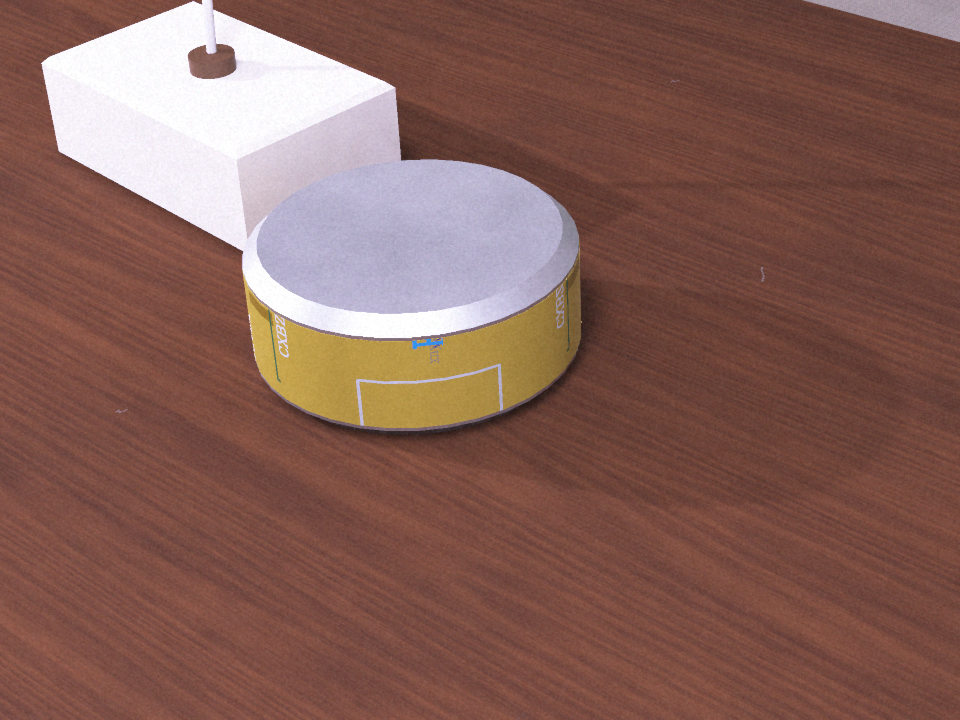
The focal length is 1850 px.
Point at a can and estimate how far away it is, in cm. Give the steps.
Position in the image: (414, 296)
Opposite edges: (247, 301), (580, 293)
Span in pixels = √((580 − 247)² + (301 − 293)²) = 333 px
Actual span ≈ 8.2 cm
Distance = focal length × actual span / span in pixels = 1850 × 8.2 / 333 = 45.6 cm
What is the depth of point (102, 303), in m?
0.511
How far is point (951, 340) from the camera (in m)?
0.475
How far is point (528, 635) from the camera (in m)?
0.391
